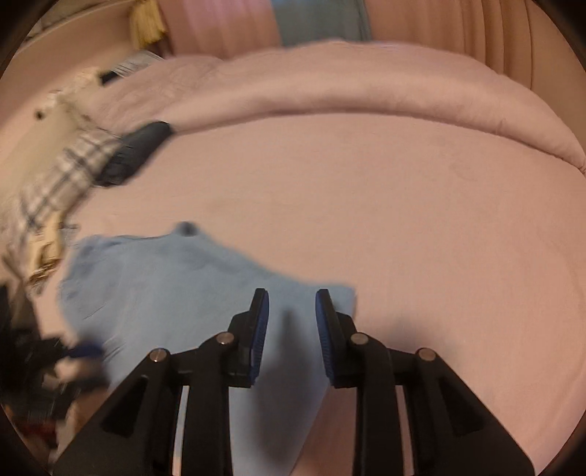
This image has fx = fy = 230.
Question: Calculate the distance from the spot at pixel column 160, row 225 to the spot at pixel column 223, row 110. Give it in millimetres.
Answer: 326mm

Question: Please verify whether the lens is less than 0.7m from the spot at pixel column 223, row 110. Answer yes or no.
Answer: Yes

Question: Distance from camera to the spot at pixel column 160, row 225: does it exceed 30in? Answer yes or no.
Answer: No

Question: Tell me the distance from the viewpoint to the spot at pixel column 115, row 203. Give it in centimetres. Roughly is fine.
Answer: About 44cm from the camera.

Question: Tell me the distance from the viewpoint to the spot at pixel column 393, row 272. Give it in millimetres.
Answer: Close to 195mm.

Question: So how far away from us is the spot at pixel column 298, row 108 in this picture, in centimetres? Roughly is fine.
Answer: Close to 43cm.

